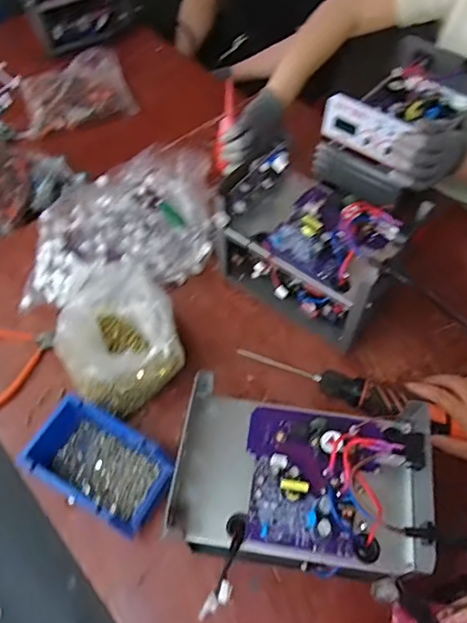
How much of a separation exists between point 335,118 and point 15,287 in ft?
1.814

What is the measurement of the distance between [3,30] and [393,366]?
1.135m

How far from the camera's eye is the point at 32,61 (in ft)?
3.941

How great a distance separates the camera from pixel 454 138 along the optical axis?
0.698 metres

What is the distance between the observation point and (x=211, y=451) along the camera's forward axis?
20.47 inches

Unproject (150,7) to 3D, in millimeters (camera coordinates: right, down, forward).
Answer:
(-314, -1155, 1897)

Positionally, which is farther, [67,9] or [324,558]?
[67,9]

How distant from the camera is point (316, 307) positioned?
0.671 meters

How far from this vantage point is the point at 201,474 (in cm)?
50.8

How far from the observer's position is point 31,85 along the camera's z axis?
115.5cm

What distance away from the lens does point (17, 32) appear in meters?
1.156

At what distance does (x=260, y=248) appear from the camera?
25.48 inches

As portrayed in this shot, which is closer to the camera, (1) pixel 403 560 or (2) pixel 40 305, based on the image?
(1) pixel 403 560

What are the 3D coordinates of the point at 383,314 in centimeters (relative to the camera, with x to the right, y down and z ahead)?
(23.1, 0.5, 76.7)

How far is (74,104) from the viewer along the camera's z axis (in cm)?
109.5

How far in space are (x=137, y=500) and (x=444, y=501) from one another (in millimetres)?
368

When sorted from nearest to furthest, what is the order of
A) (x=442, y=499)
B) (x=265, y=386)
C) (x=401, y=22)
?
(x=442, y=499) → (x=265, y=386) → (x=401, y=22)

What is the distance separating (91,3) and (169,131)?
1.245 feet

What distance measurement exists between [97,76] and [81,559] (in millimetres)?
1010

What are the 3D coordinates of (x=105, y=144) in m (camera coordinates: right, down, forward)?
(-0.288, -0.378, 1.127)

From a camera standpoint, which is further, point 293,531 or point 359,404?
point 359,404

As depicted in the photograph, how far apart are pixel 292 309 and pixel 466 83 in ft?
1.479

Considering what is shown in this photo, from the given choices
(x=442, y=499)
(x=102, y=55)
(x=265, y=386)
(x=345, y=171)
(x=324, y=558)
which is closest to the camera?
(x=324, y=558)
